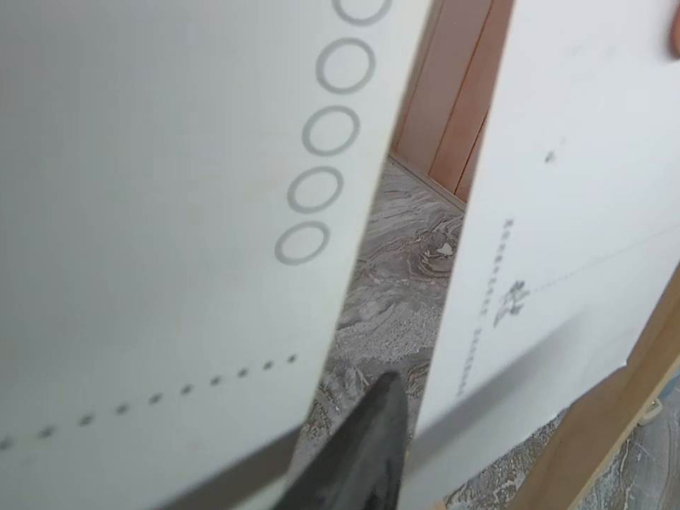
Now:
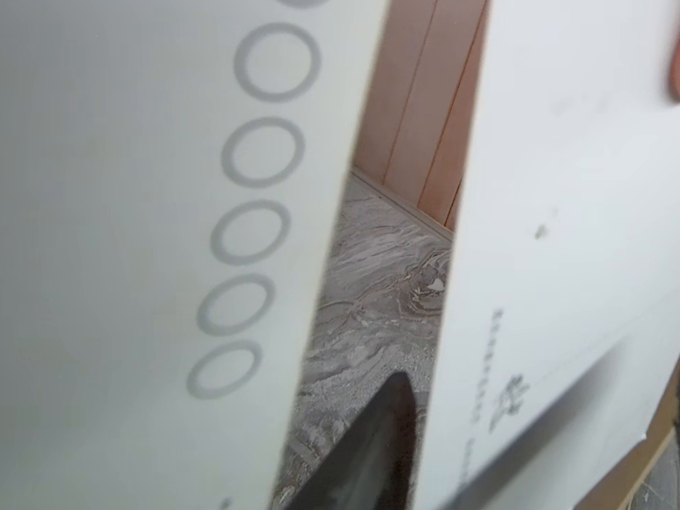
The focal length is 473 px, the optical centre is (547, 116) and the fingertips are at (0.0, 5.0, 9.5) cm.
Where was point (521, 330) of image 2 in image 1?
[527, 242]
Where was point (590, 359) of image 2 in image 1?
[584, 278]
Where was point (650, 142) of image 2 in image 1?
[648, 93]
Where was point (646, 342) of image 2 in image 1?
[634, 275]
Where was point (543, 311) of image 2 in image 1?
[547, 228]
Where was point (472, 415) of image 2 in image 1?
[481, 308]
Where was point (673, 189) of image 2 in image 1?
[672, 142]
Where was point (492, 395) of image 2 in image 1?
[498, 293]
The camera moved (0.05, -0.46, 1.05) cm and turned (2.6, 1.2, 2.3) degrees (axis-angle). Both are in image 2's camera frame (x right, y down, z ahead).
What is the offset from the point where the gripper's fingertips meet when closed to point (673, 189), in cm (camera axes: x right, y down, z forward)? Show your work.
Match in image 1: (672, 142)
Lens distortion: small
Corrected for the turn = (672, 142) rotated by (-2.6, -1.2, -2.3) degrees = (663, 159)
Shift in y = 159 - 189 = -30 px
Pixels from centre = 159 - 116 = 43 px
Depth = (focal length * move down - pixels from centre * move ahead) / shift = (473 * (-0.46) - 43 * 1.05) / (-30) = (-217.58 - 45.15) / (-30) = -262.73 / (-30) = 8.8 cm
Right of the camera = (x - centre x) * depth / focal length = (673 - 547) * 8.8 / 473 = 2.3 cm
Down from the camera = (y - centre y) * depth / focal length = (189 - 116) * 8.8 / 473 = 1.4 cm
From the fingertips = (right, down, depth) - fingertips = (2.3, 1.4, 8.8) - (0.0, 5.0, 9.5) = (2.3, -3.6, -0.7) cm
Would the fingertips close on that exact spot? no
